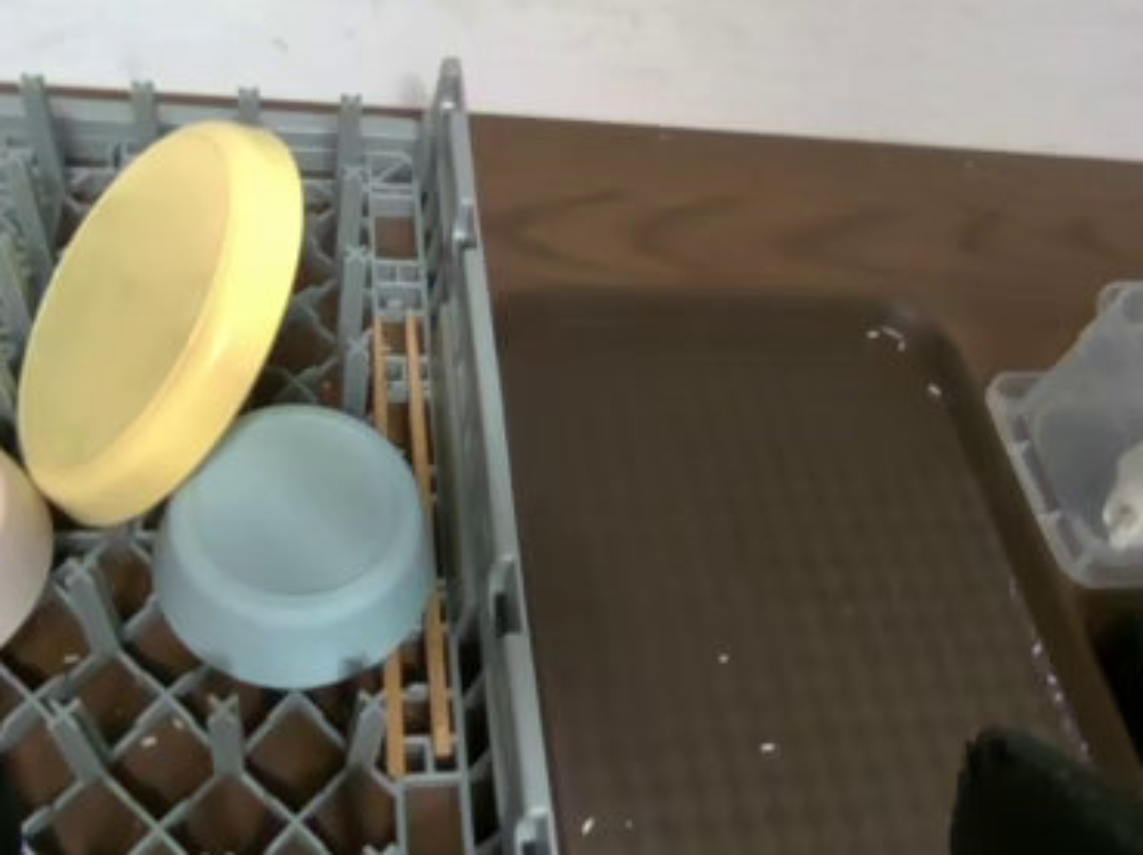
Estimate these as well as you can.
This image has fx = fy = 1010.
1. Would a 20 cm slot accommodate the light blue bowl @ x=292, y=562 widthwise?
Yep
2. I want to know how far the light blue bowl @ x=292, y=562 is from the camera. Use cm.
Roughly 37.9 cm.
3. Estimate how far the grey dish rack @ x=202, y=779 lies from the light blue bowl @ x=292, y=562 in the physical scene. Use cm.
Roughly 11.1 cm in a straight line.
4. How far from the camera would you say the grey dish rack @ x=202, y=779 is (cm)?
The depth is 41.7 cm.
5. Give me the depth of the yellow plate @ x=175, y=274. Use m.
Estimated at 0.397 m.
